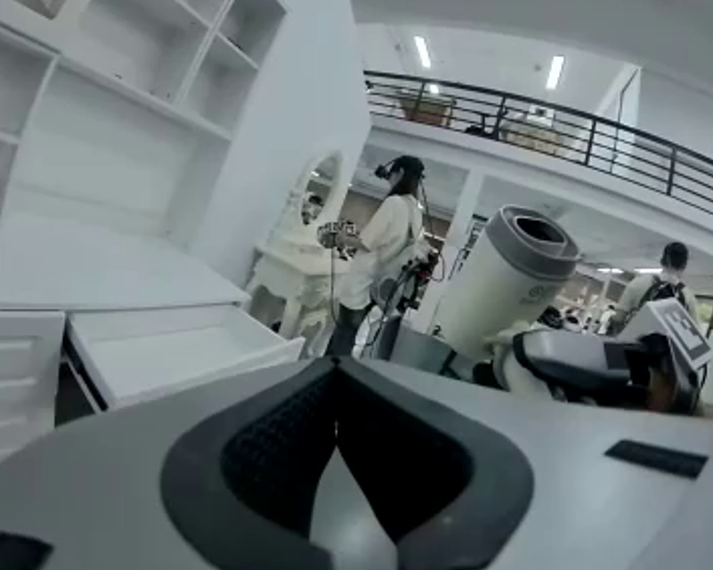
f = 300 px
In the real scene, the point at [67, 203] and the point at [520, 29] are separated by 5.743 meters, point to point.
Of the point at [382, 370] and the point at [520, 29], the lower depth value goes to the point at [382, 370].
The camera is separated from the point at [263, 17] by 0.958 meters.
A straight line from the point at [548, 83] to the point at [382, 370] would be 6.520 meters long.
Measured from the camera, the point at [233, 150] is 1.078 meters away.
A straight line from the point at [233, 150] to the point at [306, 126] would be 0.828 meters long.
The range from the camera to the point at [67, 203] is 0.786 meters.
